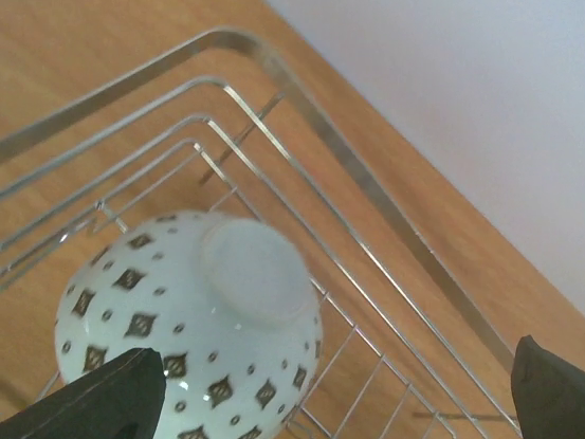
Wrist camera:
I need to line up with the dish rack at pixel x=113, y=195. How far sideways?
Left: 13.0cm.
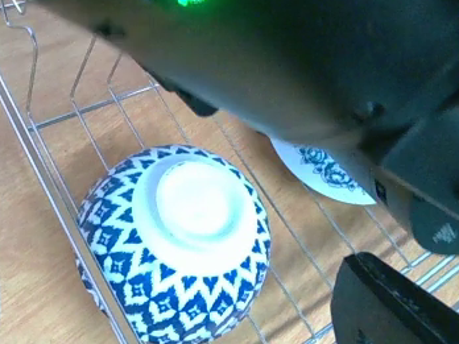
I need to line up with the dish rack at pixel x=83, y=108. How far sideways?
Left: 6.2cm.
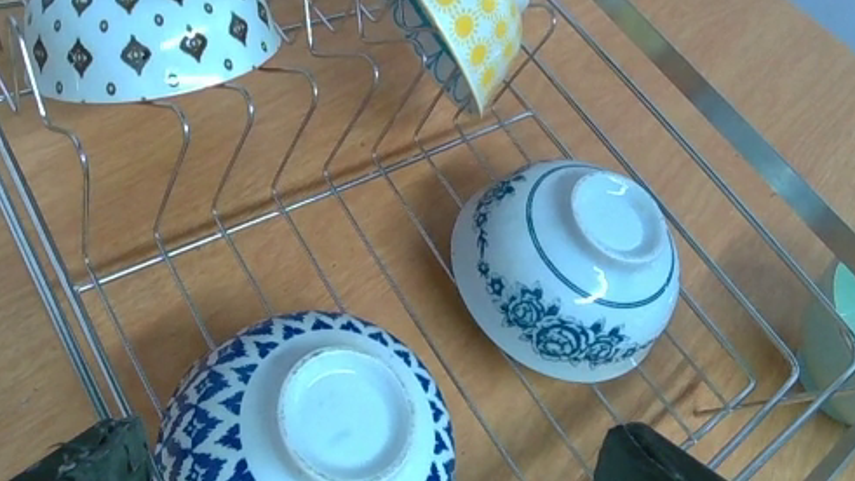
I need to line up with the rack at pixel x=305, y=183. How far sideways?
Left: 3.9cm.
